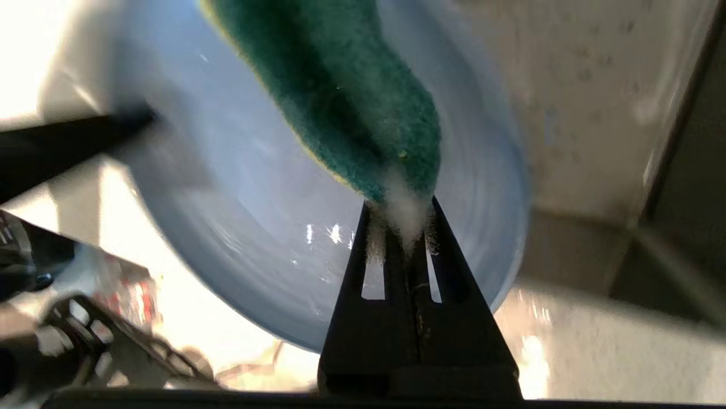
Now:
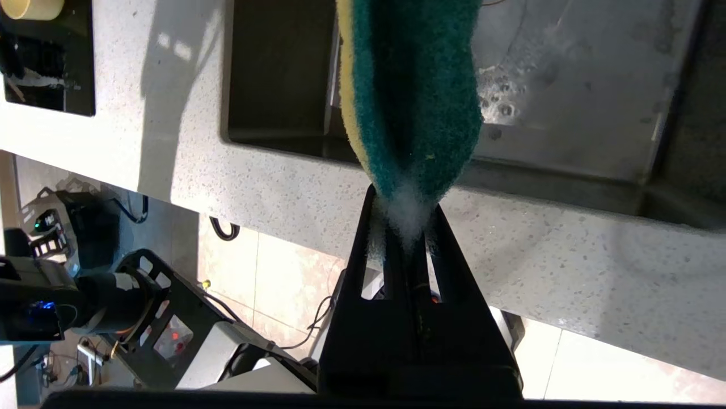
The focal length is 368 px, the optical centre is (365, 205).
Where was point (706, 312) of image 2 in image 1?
out of view
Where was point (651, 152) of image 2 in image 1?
[643, 191]
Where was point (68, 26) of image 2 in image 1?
out of view
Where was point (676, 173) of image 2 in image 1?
[672, 222]
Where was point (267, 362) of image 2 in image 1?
out of view
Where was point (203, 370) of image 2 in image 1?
out of view
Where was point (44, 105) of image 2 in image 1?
out of view
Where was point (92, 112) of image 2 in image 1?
out of view
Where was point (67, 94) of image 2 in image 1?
out of view
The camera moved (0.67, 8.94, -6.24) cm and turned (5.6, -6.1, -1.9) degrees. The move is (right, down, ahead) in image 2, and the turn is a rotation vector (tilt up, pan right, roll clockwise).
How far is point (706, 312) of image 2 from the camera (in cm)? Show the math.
In image 1: out of view, so can't triangulate
Depth ≈ 25.7 cm
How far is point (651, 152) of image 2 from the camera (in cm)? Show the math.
In image 1: (643, 191)
Lens distortion: small
With the camera's turn undone = (643, 191) rotated by (-5.6, 6.1, 1.9) degrees = (711, 238)
Disparity in y = 238 - 152 = 86 px
Pixels from centre = 238 - 205 = 33 px
Depth = (focal length * move down - pixels from centre * move ahead) / disparity = (368 * 8.94 - 33 * (-6.24)) / 86 = (3289.92 - (-205.92)) / 86 = 3495.84 / 86 = 40.6 cm
